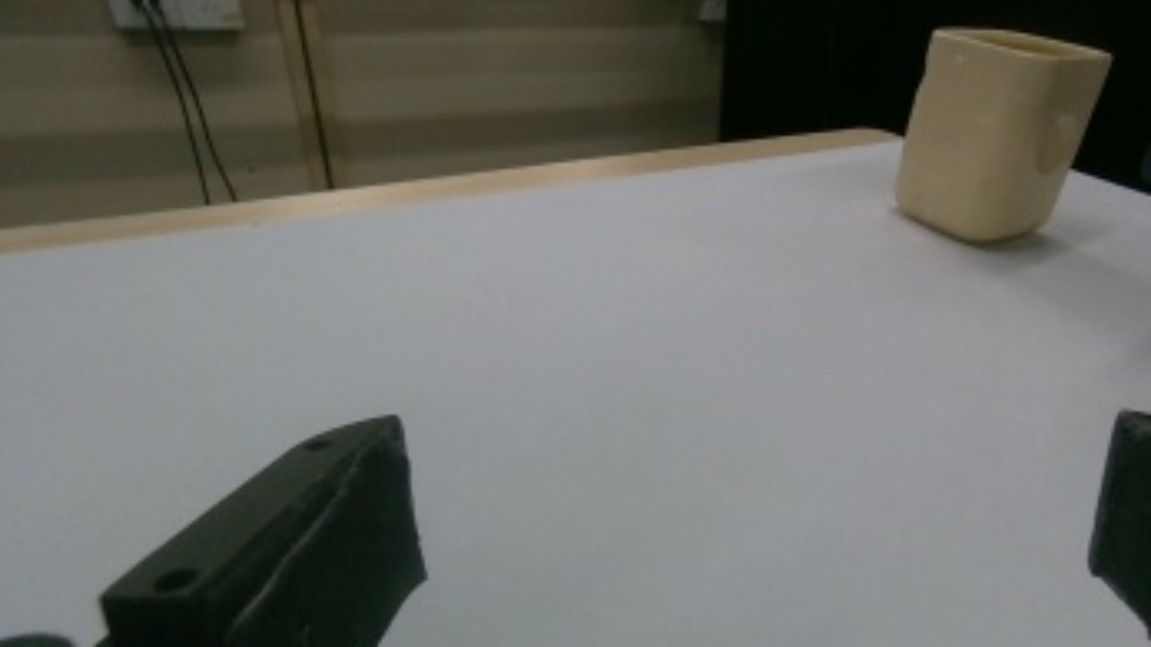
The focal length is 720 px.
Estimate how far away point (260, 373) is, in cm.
26.7
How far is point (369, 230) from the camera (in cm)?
37.8
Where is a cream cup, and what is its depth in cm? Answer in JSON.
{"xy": [1000, 134], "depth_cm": 39.9}
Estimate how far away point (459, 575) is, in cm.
19.8
